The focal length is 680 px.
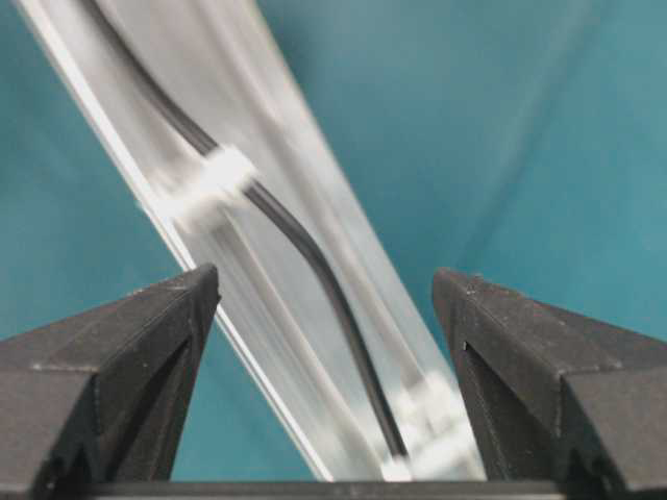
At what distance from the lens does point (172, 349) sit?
0.116 meters

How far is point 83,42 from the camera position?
0.207 m

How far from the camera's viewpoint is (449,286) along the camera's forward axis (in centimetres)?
14.2

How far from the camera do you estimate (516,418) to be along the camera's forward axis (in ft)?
0.377

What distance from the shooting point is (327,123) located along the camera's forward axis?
259 mm

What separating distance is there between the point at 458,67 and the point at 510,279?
0.093m

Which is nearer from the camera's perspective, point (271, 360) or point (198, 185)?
point (198, 185)

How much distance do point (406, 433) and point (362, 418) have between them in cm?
1.7

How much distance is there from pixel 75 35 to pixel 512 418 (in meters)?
0.170

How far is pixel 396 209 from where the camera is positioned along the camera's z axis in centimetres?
27.2

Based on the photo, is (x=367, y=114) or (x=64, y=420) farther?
(x=367, y=114)

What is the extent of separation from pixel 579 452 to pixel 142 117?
17.5 centimetres

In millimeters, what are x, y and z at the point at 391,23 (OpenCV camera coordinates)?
(24, -93, 267)

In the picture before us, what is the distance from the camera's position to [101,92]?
0.687 ft

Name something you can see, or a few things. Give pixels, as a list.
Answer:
- cable (312, 251)

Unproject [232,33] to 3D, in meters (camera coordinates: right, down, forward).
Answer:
(-0.032, -0.075, 0.224)

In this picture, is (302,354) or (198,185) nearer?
(198,185)

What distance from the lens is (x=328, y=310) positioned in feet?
0.777
